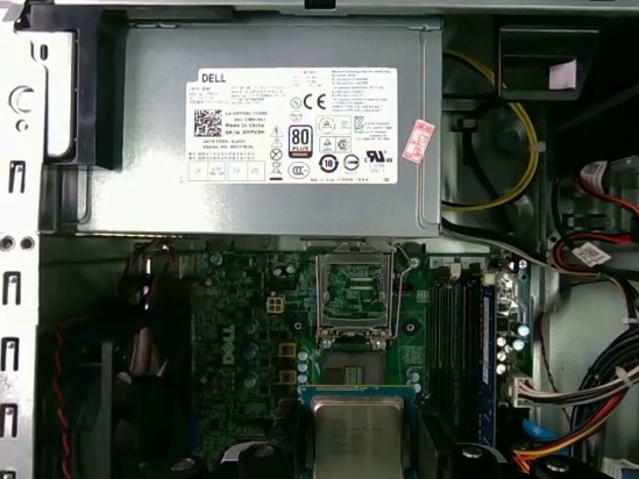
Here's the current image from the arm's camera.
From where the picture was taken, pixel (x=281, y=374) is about 302 mm away.
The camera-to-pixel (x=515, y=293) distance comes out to 302 mm.
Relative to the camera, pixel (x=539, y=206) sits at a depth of 312 mm.
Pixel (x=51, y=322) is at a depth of 166 mm.
